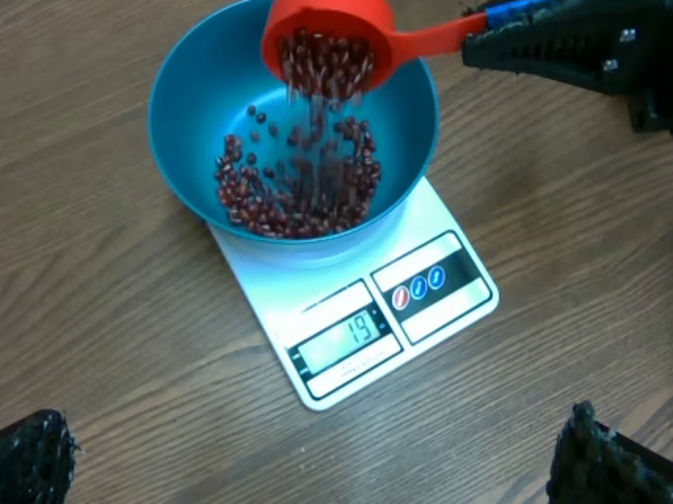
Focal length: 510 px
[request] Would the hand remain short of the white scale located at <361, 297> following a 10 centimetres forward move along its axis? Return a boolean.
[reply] True
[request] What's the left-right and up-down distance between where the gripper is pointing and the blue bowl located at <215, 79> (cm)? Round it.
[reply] left 7; up 3
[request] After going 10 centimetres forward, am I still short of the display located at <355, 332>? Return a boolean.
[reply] True
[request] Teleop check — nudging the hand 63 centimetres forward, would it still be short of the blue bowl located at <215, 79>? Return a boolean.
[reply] False
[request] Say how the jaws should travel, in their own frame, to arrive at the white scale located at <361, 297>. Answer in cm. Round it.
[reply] right 3; down 10; forward 22
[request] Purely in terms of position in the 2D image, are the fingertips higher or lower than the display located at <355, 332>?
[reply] Lower
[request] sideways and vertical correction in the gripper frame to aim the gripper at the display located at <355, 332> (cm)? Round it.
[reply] right 2; down 12
